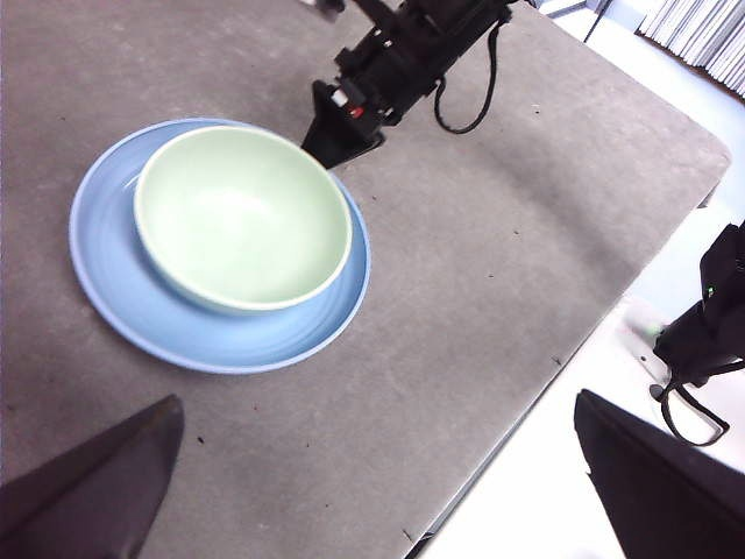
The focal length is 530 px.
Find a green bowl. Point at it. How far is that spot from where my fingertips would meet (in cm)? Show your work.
Where the fingertips would meet: at (385, 407), depth ≈ 12.3 cm
Green bowl: at (245, 221), depth ≈ 43.8 cm
Forward = object depth - fingertip depth = 43.8 - 12.3 = 31.5 cm
Right of the fingertips ≈ -11.4 cm
Down from the fingertips ≈ -7.8 cm
Distance = sqrt(forward^2 + right^2 + down^2) = sqrt(31.5^2 + (-11.4)^2 + (-7.8)^2) = 34.4 cm
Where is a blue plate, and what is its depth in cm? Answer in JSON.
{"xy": [192, 337], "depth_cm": 38.8}
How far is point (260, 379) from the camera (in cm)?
40.4
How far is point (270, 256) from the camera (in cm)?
43.5
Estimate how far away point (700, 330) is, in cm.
48.2
